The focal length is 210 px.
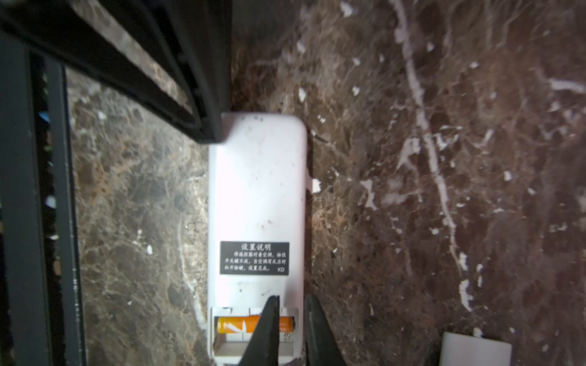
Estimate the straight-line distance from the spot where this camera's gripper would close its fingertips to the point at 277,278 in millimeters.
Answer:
20

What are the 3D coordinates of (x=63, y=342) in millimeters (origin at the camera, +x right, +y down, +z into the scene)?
(-140, 88, 126)

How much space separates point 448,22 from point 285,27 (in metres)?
0.102

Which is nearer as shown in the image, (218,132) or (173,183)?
(218,132)

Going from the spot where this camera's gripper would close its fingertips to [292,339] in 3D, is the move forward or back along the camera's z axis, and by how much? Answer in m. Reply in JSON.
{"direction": "forward", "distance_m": 0.023}

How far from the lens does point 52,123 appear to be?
0.119 metres

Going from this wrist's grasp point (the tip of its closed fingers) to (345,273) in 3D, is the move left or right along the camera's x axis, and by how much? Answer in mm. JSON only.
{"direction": "right", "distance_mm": 37}

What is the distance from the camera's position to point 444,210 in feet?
0.443

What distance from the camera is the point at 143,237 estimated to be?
0.411 ft

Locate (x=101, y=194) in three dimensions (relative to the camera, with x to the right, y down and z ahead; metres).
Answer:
(-0.113, 0.002, 0.122)

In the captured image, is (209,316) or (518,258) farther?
(518,258)

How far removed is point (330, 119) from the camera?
0.128 meters

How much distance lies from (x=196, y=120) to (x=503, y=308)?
0.729 feet

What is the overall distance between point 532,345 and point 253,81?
25.4 centimetres

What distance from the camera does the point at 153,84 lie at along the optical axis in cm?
8.6

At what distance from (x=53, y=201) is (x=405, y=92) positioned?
22.3cm

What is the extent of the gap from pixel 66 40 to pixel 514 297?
0.264 metres

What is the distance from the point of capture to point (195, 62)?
64 mm

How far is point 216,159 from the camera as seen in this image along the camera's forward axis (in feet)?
0.352

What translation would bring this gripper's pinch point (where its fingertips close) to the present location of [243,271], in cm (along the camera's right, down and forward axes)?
(-2.4, -1.0, 1.6)

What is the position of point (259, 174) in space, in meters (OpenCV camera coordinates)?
(-0.016, -0.008, 0.109)

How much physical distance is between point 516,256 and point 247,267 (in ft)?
0.589

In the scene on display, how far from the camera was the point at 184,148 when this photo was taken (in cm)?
12.4

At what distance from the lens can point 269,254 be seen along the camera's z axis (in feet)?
0.365

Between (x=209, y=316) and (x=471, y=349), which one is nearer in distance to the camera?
(x=209, y=316)
